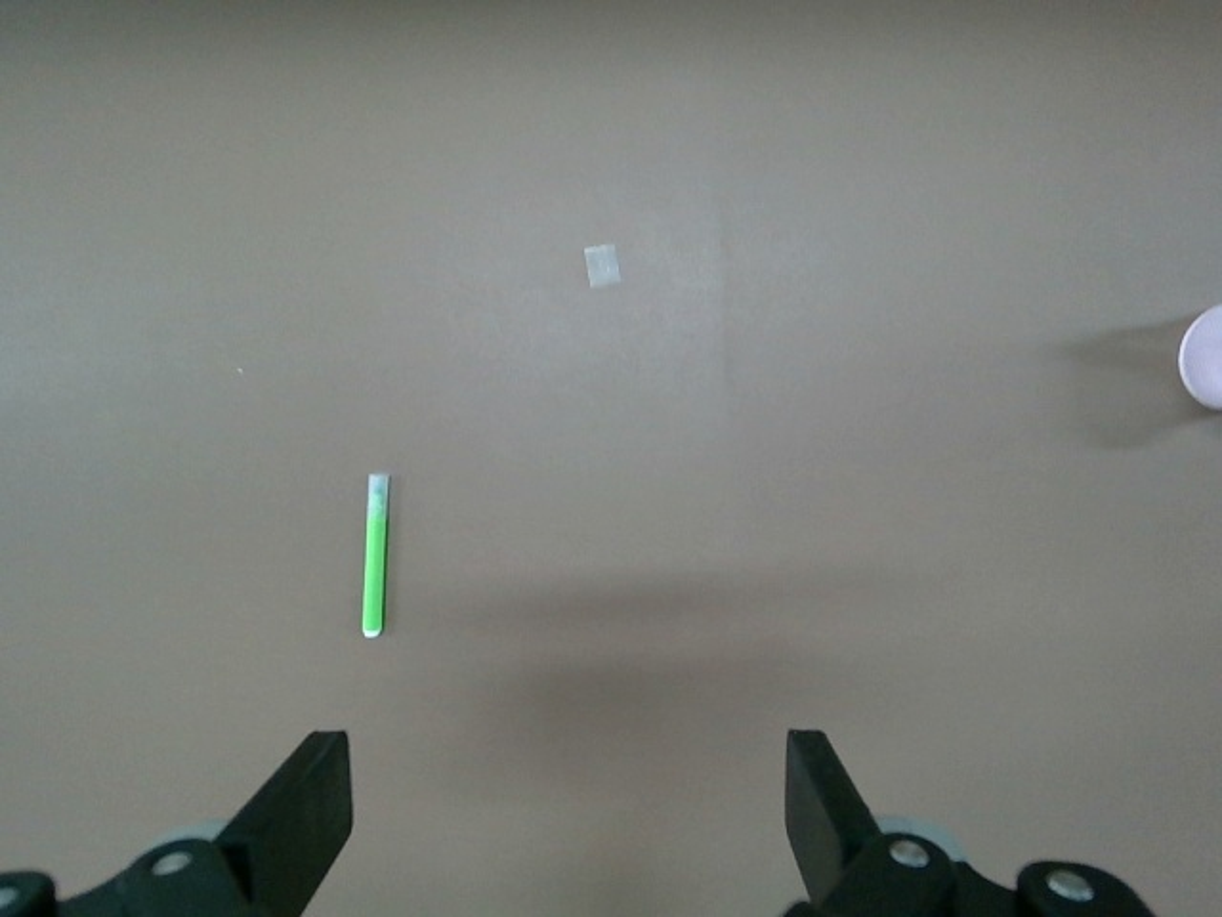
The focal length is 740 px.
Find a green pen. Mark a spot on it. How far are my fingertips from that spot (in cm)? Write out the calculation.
Where the fingertips would meet: pixel (570, 746), depth ≈ 16.4 cm
Green pen: pixel (379, 482), depth ≈ 58.8 cm
Ahead = object depth − fingertip depth = 58.8 − 16.4 = 42.4 cm
Right of the fingertips ≈ -17.9 cm
Down from the fingertips ≈ -5.0 cm
Straight-line distance = √(ahead² + right² + down²) = √(42.4² + (-17.9)² + (-5.0)²) = 46.3 cm
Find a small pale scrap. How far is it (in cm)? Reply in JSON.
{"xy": [600, 256], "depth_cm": 56.7}
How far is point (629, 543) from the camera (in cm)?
58.8
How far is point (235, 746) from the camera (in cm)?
62.2
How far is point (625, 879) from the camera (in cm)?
61.8
